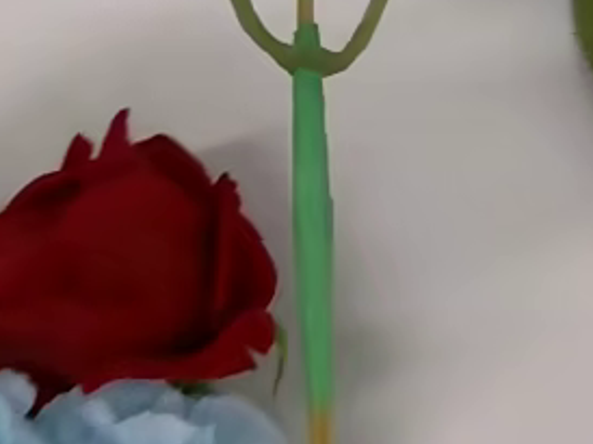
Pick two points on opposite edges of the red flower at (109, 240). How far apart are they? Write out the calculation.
Physical size ≈ 6.3 cm
Opposite edges: (109, 128), (109, 380)
Size in the image = 380 - 128 = 252 px
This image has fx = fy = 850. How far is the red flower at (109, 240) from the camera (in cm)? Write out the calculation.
Distance from the camera = focal length * physical size / size in the image = 850 * 6.3 / 252 = 21.2 cm
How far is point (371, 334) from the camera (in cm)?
24.9
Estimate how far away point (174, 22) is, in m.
0.254
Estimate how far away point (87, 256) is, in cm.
20.1
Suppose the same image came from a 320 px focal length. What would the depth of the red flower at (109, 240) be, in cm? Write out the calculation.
Distance from the camera = focal length * physical size / size in the image = 320 * 6.3 / 252 = 8.0 cm
